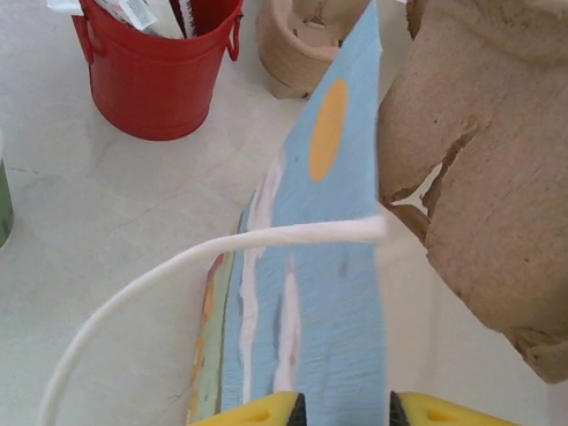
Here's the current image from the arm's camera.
Q: Under the rule 'ignore the red cup unless it is the farther of it and the brown pulp cup carrier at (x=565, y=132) from the lens', is the red cup ignored?
[A] no [B] yes
A: A
Q: Printed on a clear overhead transparency and flipped over, which side of the red cup would the brown pulp cup carrier show up on, right or left?
[A] right [B] left
A: B
Q: Sideways bump of the red cup with the gripper: leading edge is right or left, camera view?
[A] left [B] right
A: A
Q: Turning the image 90 degrees clockwise, in which half would the brown pulp cup carrier land, bottom or top?
[A] bottom [B] top
A: A
